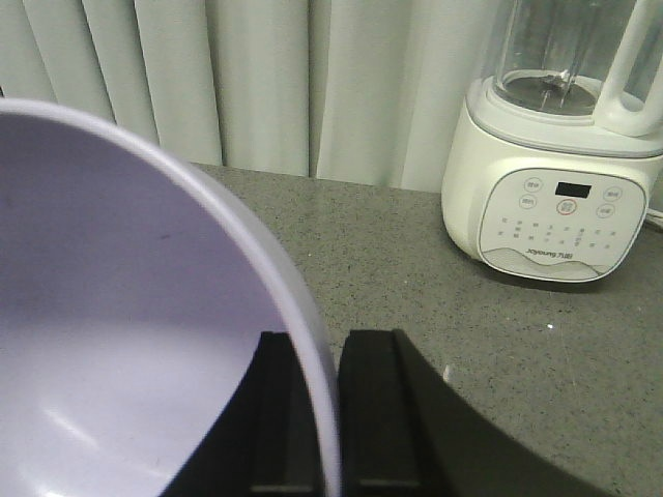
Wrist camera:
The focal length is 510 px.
I want to know how far point (280,370) is from the camera.
=> That's 9.9 cm.
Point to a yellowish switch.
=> This image doesn't seem to have a yellowish switch in it.
